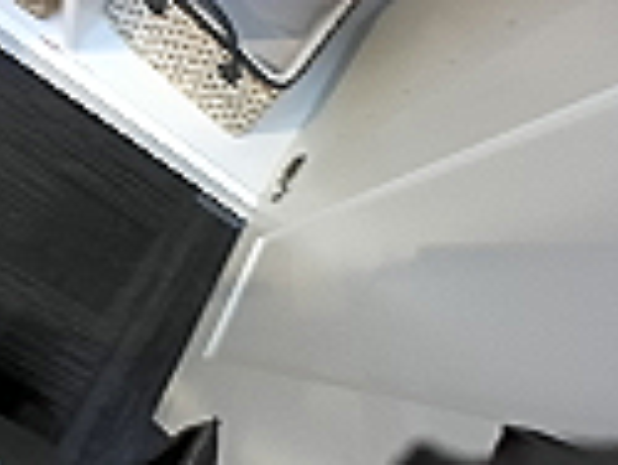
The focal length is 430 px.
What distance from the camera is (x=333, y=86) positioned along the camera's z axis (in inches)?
31.33

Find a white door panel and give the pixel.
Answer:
(501, 274)

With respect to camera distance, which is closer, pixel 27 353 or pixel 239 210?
pixel 27 353

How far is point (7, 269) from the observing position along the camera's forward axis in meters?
0.62

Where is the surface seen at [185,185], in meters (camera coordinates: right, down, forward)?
(-0.226, -0.086, 0.776)

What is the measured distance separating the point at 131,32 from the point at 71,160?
0.746ft

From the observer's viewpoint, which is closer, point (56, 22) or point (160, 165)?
point (56, 22)

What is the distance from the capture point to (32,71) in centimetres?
68.1

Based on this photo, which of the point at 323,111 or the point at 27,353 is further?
the point at 323,111

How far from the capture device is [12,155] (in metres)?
0.65

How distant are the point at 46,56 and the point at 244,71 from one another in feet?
1.03

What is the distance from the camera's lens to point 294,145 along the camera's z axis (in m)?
0.77

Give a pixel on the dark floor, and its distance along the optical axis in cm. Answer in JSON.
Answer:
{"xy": [17, 234], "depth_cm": 63.5}

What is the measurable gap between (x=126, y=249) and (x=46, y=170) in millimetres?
176

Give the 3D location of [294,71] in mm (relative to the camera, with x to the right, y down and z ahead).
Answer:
(-22, -228, 614)

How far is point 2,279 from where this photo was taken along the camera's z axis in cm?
61.8

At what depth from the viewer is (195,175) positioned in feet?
2.45

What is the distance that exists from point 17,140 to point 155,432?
517 millimetres

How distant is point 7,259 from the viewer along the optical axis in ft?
2.05
